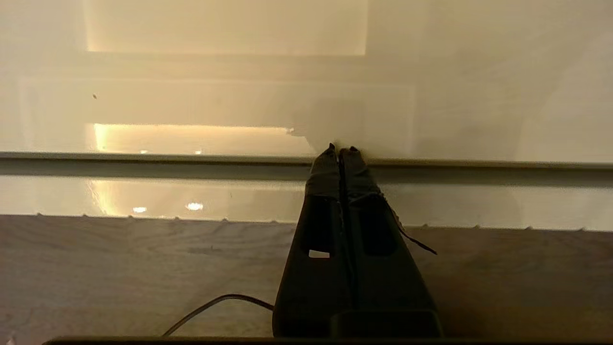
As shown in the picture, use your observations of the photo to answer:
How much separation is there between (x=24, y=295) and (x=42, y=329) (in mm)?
79

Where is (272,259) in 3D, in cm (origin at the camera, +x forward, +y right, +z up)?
(56.9, -6.6, -15.3)

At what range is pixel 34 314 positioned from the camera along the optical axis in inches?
24.57

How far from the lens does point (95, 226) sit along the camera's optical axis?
58.5cm

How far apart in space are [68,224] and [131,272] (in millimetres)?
150

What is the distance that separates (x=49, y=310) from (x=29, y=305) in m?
0.04

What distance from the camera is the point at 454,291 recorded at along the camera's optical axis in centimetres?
57.6

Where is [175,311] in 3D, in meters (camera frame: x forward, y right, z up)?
(0.602, -0.257, -0.264)

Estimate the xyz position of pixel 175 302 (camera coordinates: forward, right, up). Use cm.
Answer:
(59.8, -25.4, -24.4)

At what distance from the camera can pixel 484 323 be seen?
563mm

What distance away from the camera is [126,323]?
24.19 inches

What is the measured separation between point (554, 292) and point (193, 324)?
2.125ft

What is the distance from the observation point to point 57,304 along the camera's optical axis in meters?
0.62

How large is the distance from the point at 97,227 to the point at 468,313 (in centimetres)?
70.5

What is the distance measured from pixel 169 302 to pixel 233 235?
0.637 ft

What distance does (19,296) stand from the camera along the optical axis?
0.62 meters

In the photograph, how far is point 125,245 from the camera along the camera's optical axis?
0.59m

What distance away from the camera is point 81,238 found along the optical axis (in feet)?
1.94
